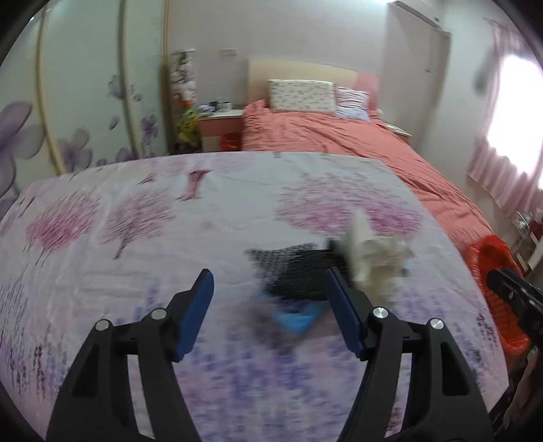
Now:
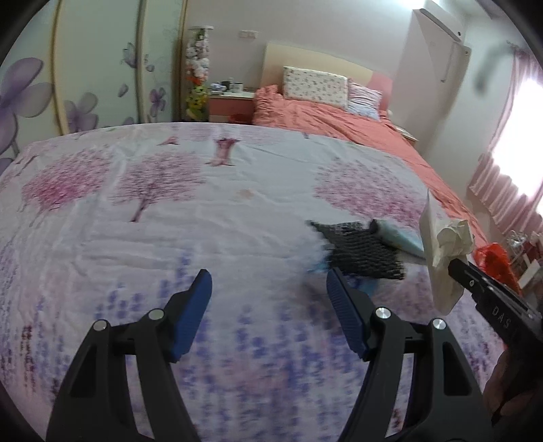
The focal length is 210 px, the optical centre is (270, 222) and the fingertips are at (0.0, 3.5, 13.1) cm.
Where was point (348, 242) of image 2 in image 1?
[292, 266]
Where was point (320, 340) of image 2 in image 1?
[266, 359]
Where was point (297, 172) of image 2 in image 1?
[261, 197]
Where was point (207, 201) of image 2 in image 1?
[174, 235]
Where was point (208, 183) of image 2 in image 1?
[177, 218]
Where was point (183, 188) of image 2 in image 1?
[156, 225]
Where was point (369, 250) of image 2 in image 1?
[314, 273]
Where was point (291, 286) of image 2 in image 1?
[240, 309]
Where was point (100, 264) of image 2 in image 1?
[91, 295]
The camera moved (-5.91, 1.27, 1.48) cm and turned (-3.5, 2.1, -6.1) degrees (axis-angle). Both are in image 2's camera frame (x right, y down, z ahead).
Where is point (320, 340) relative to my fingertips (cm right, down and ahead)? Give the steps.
Match in image 1: (266, 359)
Lens distortion: too large to triangulate
Depth: about 13.8 cm
Right of the camera: about 3.9 cm
Down from the camera: about 9.0 cm
Offset = (right, down, depth) - fingertips = (3.9, 9.0, 13.8) - (0.0, 3.5, 13.1) = (3.9, 5.5, 0.7) cm
Between the fingers? no
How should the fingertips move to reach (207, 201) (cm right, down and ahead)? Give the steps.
Match in image 1: (174, 235)
Lens distortion: too large to triangulate
Depth: about 22.4 cm
Right of the camera: about -7.0 cm
Down from the camera: about -2.3 cm
Offset = (right, down, depth) - fingertips = (-7.0, -2.3, 22.4) - (0.0, 3.5, 13.1) = (-7.0, -5.8, 9.3) cm
Between the fingers? no
